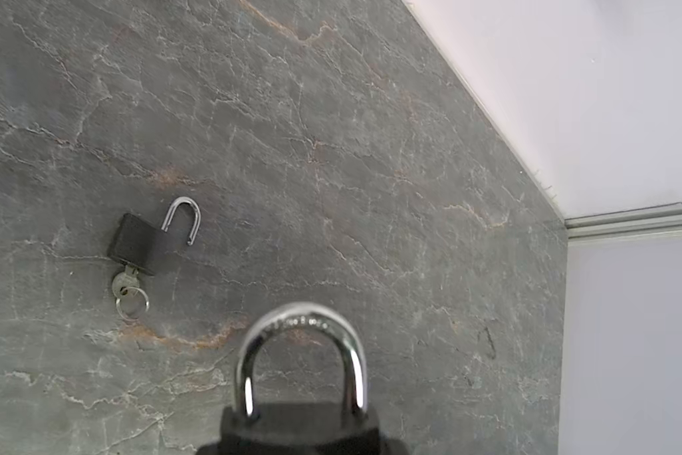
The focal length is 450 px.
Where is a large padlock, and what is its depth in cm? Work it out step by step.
Pixel: (298, 451)
Opposite edges: (219, 443), (378, 430)
Size in pixels = √((378 − 219)² + (443 − 430)²) = 160 px
Physical size ≈ 3.1 cm
Distance from the camera = focal length × physical size / size in pixels = 450 × 3.1 / 160 = 8.7 cm
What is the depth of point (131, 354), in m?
0.285
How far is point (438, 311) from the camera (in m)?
0.510
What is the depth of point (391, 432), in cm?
43.0
